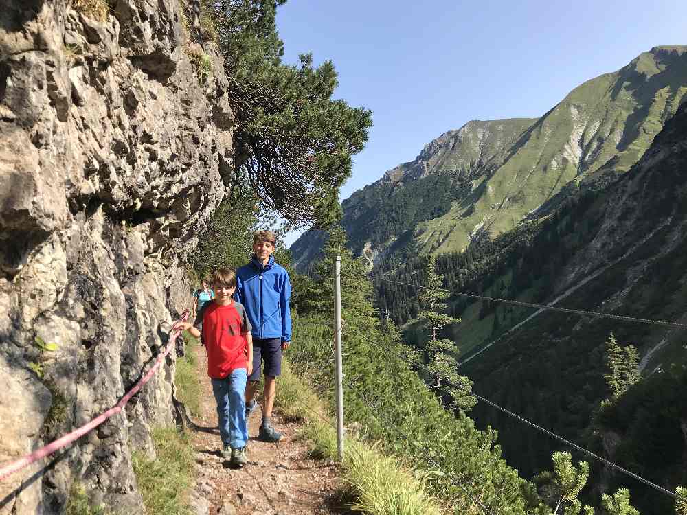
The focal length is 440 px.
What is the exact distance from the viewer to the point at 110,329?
4.22 m

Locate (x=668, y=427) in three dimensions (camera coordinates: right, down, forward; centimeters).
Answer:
(2959, 1547, 4047)

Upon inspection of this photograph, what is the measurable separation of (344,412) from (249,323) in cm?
257

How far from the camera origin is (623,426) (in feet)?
150

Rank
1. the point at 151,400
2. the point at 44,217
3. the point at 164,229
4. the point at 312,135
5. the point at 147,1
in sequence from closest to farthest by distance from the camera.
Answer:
the point at 44,217
the point at 151,400
the point at 147,1
the point at 164,229
the point at 312,135

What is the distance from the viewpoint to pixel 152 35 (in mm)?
6594

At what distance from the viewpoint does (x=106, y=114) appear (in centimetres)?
523

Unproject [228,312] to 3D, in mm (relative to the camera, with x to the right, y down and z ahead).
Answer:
(-1258, 597, 4863)

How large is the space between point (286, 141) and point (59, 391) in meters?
10.4

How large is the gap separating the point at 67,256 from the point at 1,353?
1199mm

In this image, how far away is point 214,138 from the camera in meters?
10.0

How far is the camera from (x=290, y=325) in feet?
18.6

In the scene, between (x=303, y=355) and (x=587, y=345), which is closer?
(x=303, y=355)

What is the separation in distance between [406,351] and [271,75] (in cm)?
2791

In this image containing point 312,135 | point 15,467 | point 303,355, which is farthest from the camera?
point 312,135

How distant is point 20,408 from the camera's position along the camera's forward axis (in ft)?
8.84

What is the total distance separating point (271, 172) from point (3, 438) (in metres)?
12.2

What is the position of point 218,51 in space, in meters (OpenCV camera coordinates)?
(-3.08, -5.10, 10.98)

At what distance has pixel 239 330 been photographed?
16.1 ft

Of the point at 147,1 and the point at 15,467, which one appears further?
the point at 147,1

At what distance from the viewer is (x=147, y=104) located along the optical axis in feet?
22.2

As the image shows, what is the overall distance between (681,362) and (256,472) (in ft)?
223

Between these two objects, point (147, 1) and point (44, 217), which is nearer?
point (44, 217)
